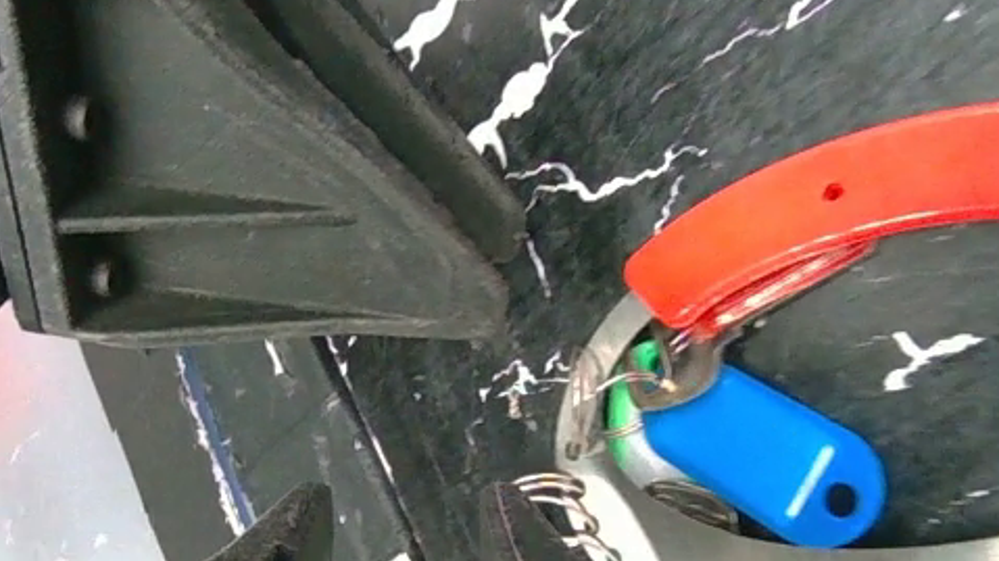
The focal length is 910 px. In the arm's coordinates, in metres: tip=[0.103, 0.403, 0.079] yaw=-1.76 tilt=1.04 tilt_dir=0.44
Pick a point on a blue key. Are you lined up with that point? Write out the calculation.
Blue key: pixel (743, 438)
Spot straight below the gripper: (591, 460)
Error right in the picture ≈ 0.033 m
Error up in the picture ≈ 0.007 m
Picture right, in the arm's axes = (cos(yaw), sin(yaw)) = (cos(-1.76), sin(-1.76)) = (-0.188, -0.982)
Picture up, in the arm's axes = (-sin(yaw), cos(yaw)) = (0.982, -0.188)
Move = error right * picture right + error up * picture up = 0.033 * (-0.188, -0.982) + 0.007 * (0.982, -0.188) = (0.001, -0.034) m
New position = tip + move = (0.103, 0.403) + (0.001, -0.034) = (0.104, 0.369) m
Distance to move = sqrt(0.001^2 + (-0.034)^2) = 0.034 m
Lined up (within 0.02 m)? 0.034 >= 0.02, so no
